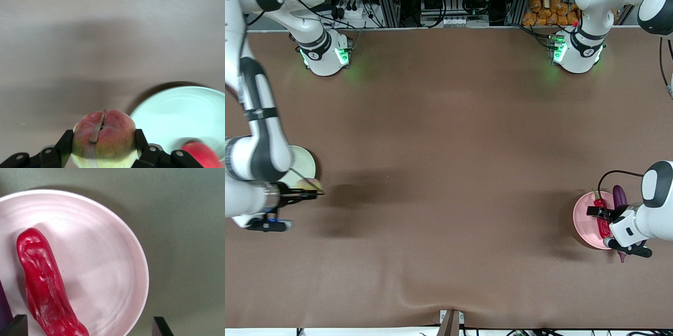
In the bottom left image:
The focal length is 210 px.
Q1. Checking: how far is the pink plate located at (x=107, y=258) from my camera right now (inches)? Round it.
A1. 9 in.

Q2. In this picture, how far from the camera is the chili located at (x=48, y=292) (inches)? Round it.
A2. 8 in.

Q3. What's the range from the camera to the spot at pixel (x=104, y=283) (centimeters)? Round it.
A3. 24 cm.

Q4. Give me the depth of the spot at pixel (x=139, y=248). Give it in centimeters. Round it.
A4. 21 cm.

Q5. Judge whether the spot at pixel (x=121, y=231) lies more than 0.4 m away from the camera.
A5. No.

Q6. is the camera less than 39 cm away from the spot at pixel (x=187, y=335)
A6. Yes.

